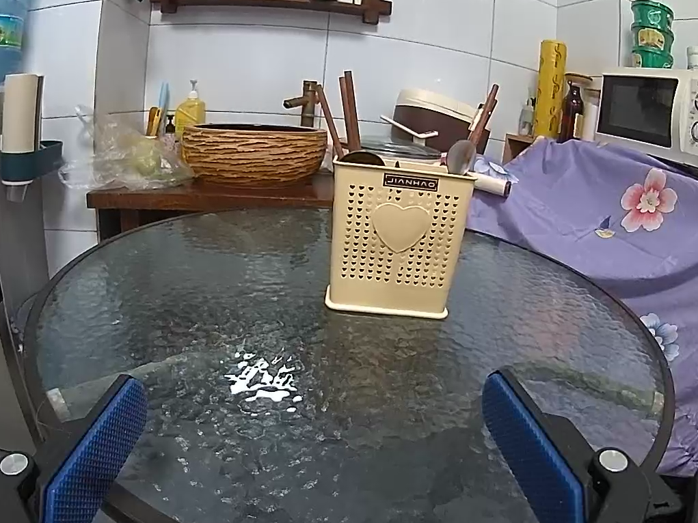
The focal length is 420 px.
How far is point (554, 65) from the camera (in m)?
1.146
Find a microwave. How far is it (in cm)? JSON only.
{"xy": [664, 114], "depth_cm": 75.2}
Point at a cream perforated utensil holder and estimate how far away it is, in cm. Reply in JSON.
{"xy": [398, 222], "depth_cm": 40.6}
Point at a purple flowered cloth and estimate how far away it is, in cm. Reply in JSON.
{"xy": [633, 228], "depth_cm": 74.8}
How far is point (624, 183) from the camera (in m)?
0.822
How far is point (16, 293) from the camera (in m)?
0.828
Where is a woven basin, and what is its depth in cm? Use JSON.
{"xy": [223, 153], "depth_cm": 94.3}
